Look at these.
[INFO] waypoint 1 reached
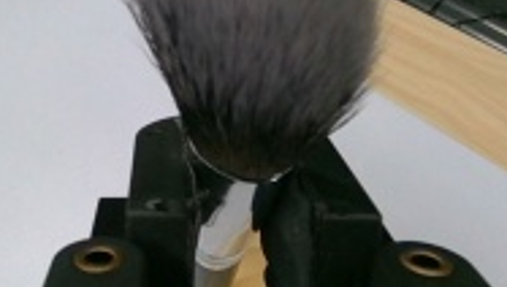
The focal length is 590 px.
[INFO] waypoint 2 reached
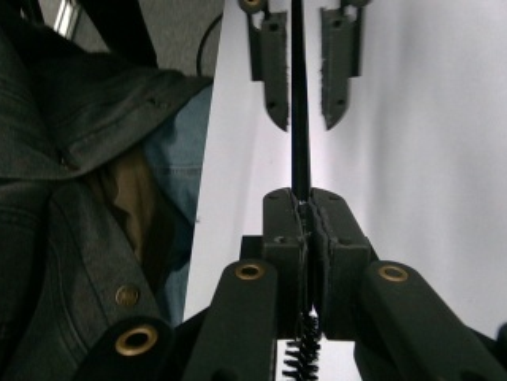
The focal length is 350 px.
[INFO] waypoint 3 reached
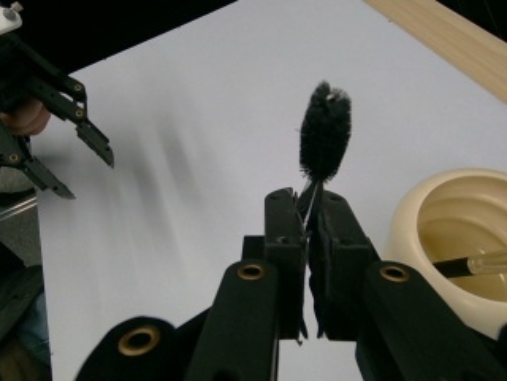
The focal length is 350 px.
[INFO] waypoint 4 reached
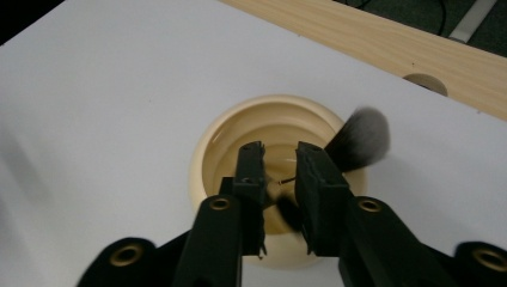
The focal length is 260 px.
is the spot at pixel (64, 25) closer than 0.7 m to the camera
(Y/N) Y
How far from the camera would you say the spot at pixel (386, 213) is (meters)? 0.065
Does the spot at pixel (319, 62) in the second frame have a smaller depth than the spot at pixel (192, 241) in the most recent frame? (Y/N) N
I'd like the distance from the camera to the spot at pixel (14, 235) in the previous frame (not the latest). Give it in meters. 1.272
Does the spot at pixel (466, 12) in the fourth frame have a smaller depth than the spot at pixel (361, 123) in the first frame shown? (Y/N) N
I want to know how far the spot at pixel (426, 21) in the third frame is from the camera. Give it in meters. 0.471
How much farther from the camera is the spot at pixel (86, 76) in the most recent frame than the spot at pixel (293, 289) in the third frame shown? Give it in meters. 0.276
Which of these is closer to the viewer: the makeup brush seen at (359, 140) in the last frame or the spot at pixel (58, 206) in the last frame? makeup brush seen at (359, 140) in the last frame
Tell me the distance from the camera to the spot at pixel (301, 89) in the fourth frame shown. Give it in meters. 0.277
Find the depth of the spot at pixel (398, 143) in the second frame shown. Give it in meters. 0.207
